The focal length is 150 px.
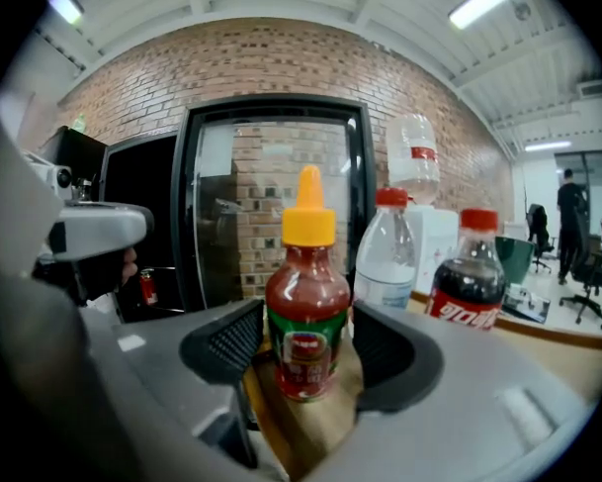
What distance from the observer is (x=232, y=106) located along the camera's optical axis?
20.4cm

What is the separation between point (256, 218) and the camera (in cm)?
27.2

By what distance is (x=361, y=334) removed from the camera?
8.0 centimetres

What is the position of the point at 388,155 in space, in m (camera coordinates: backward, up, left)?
(-0.610, 0.422, -0.441)

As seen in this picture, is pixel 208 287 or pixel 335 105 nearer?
pixel 335 105

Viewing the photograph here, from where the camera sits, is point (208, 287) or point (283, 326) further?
point (208, 287)

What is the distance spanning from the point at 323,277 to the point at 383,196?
10.2 centimetres

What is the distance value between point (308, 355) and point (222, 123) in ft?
1.214

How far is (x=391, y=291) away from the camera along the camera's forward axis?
12.1cm

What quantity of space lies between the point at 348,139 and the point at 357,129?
0.084 ft

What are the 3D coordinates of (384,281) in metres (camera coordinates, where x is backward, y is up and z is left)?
(-0.124, -0.038, -0.076)

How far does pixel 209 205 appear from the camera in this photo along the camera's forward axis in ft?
0.831

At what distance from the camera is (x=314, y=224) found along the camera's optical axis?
0.079 m

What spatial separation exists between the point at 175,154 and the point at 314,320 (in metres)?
0.337

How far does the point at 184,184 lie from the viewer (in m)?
0.221

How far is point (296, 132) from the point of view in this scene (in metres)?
0.244

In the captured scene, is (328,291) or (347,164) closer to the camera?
(328,291)

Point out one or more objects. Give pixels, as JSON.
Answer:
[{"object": "wooden tabletop", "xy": [304, 426]}, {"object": "clear red-capped water bottle", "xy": [387, 262]}, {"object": "dark cola bottle", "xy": [467, 277]}]
